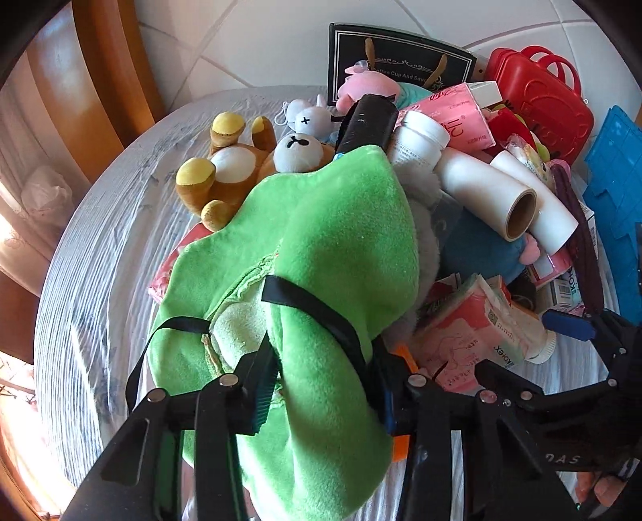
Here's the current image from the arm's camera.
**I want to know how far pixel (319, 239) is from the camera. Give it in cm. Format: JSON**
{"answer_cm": 10.4}

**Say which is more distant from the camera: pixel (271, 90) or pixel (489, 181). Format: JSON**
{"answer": "pixel (271, 90)"}

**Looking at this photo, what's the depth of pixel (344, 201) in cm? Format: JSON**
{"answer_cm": 10.9}

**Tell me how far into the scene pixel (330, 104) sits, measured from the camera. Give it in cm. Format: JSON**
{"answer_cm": 39.2}

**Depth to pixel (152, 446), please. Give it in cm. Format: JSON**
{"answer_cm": 4.3}

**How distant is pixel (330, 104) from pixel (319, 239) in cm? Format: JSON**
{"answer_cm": 41.8}

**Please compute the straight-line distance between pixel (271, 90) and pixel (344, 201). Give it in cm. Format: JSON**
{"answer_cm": 54.5}

